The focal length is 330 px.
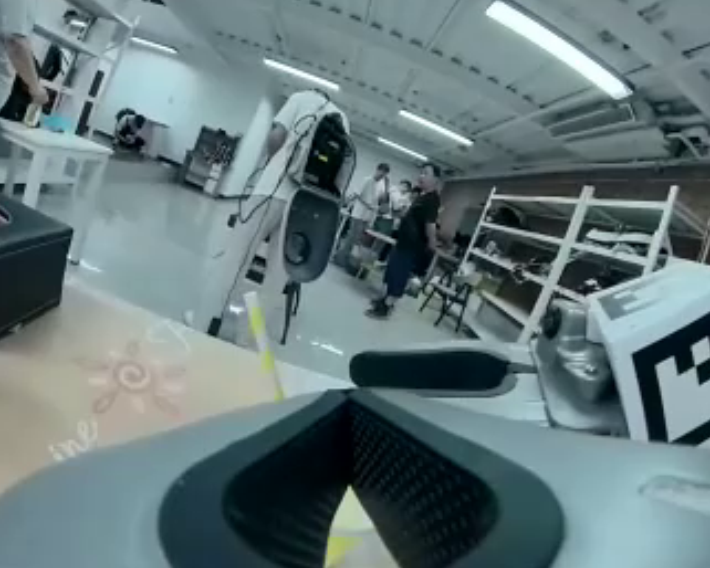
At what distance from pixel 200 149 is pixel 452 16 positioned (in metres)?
3.713

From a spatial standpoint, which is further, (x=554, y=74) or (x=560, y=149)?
(x=560, y=149)

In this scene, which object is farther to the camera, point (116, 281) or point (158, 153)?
point (158, 153)

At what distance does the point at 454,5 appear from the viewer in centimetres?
222.0

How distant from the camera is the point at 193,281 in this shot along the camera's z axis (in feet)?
7.621

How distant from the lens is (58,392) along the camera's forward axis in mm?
218

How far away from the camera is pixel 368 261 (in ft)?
14.439

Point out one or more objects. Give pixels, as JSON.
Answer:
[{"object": "straw", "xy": [264, 348]}]

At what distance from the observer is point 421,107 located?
14.075 ft

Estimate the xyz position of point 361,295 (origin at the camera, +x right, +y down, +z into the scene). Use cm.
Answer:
(7.8, 13.0, 386.9)

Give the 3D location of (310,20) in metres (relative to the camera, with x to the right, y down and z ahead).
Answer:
(-0.468, -2.898, 2.987)

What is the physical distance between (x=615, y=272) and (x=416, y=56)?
3045 mm

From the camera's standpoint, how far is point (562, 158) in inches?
152.34

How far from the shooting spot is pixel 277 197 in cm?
158.5

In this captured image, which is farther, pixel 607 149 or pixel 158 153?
pixel 158 153

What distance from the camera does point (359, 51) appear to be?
356.8 cm

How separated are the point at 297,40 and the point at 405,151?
7.103 feet

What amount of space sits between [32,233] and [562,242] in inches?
144.24
